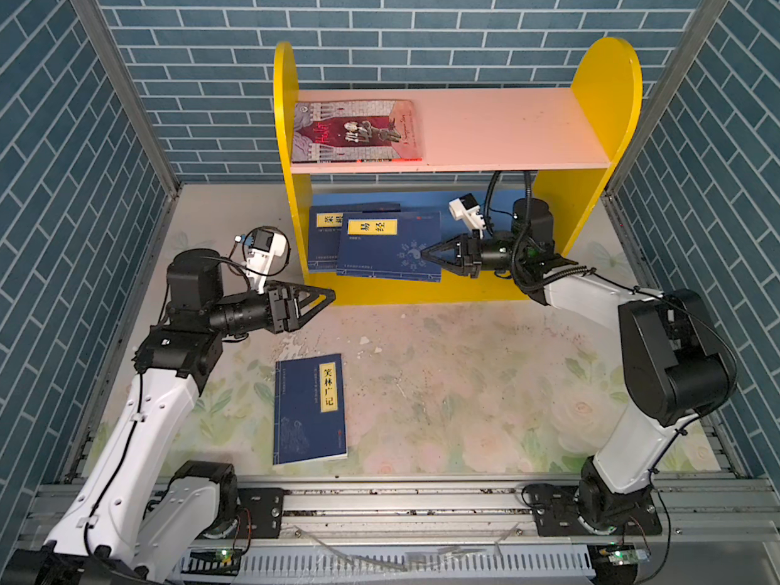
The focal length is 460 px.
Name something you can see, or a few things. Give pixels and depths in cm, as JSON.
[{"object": "Hamlet picture book", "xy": [339, 131], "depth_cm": 73.8}]
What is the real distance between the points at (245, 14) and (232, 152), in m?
0.37
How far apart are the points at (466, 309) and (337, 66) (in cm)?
60.3
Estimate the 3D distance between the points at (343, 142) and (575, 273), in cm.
39.4
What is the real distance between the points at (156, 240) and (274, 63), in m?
0.74
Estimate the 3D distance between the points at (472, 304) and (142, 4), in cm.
91.8
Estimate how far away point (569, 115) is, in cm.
78.5
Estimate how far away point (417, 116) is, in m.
0.78
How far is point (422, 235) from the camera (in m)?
0.86
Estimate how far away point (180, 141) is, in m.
1.19
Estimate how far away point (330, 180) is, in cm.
129.3
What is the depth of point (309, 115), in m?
0.76
